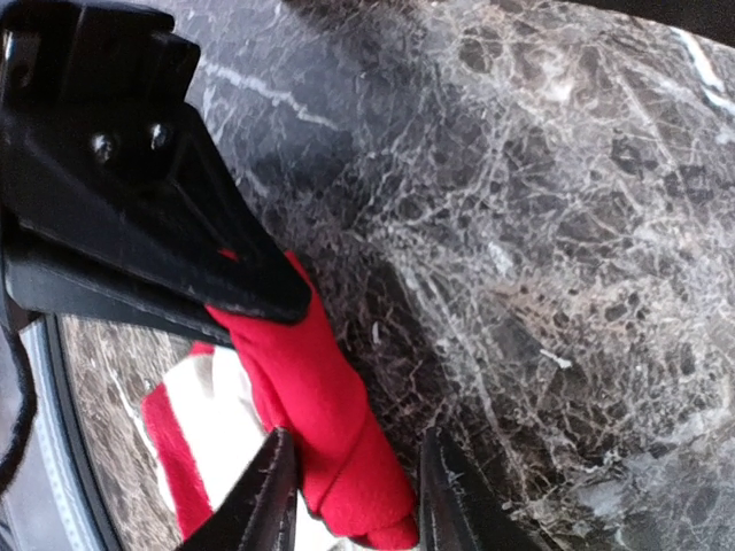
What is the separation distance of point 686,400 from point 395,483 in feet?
0.242

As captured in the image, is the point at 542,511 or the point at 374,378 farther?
the point at 374,378

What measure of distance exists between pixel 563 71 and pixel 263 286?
10.1cm

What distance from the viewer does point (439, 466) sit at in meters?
0.075

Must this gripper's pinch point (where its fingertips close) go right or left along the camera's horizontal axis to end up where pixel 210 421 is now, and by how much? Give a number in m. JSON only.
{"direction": "left", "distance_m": 0.048}

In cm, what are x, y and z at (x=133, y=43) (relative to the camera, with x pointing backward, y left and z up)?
(-8.4, 6.1, 6.4)

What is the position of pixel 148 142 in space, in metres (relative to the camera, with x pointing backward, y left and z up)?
(-0.093, 0.057, 0.036)

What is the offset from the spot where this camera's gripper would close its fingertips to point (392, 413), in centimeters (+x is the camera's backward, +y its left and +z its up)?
(-1.2, -1.0, 1.3)

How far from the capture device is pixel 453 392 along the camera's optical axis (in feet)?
0.324

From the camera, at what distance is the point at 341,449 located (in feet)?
0.260

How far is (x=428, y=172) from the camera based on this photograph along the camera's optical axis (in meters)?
0.110

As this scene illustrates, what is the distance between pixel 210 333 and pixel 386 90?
0.093 meters

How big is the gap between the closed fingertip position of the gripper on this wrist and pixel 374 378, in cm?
2.8

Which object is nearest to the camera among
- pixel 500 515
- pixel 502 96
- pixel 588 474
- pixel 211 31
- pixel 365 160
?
pixel 500 515

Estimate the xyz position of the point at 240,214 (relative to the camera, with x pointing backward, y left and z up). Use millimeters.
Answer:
(-102, 31, 16)

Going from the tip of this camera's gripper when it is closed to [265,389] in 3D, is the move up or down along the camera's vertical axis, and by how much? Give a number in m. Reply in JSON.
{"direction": "up", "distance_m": 0.026}

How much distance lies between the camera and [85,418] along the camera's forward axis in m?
0.206

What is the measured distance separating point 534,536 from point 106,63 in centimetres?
16.7

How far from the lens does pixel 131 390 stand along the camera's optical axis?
6.93 inches

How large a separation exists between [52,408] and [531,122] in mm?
357

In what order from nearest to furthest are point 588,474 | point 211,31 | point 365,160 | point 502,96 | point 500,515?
1. point 500,515
2. point 588,474
3. point 502,96
4. point 365,160
5. point 211,31

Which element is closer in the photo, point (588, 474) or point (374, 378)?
point (588, 474)

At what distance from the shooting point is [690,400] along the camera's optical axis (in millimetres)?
67

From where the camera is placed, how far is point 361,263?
117 millimetres

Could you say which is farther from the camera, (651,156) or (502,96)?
(502,96)

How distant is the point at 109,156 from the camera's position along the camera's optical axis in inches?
3.07

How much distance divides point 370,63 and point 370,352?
0.321 ft
